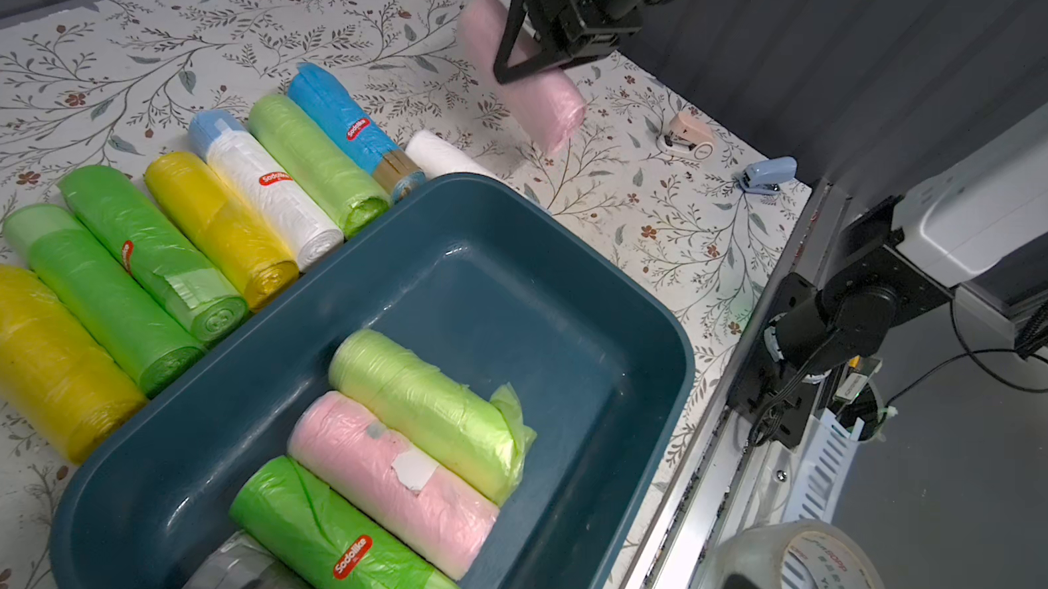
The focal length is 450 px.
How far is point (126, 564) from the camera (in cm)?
23.7
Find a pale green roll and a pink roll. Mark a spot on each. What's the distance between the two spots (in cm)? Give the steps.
Pale green roll: at (474, 434), depth ≈ 28.4 cm
Pink roll: at (403, 489), depth ≈ 26.2 cm
Difference in the image plane ≈ 4.8 cm
Depth difference = 28.4 - 26.2 = 2.2 cm
Total distance = √(difference in the image plane² + depth difference²) = √(4.8² + 2.2²) = 5.3 cm
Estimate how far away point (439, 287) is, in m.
0.390
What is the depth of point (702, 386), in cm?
41.5
